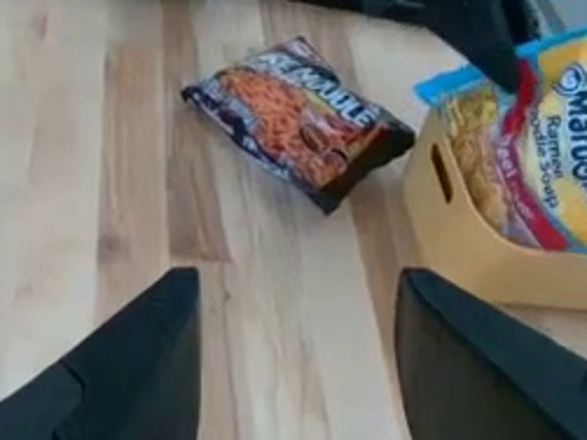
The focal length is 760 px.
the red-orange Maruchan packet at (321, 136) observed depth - 0.507 m
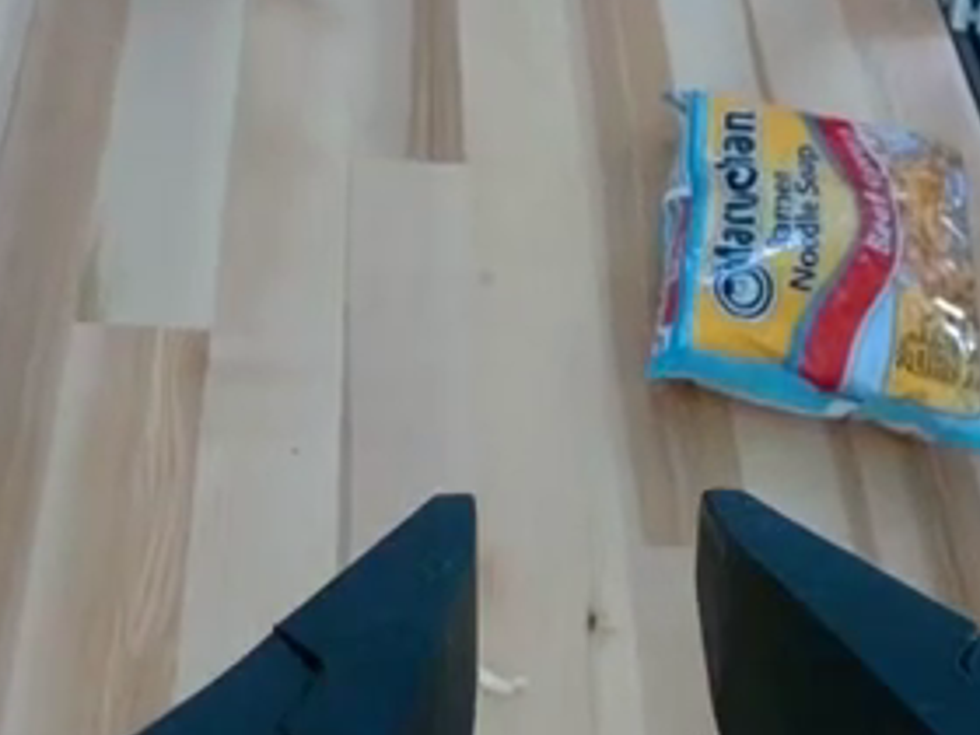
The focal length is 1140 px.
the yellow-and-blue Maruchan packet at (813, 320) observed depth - 0.375 m
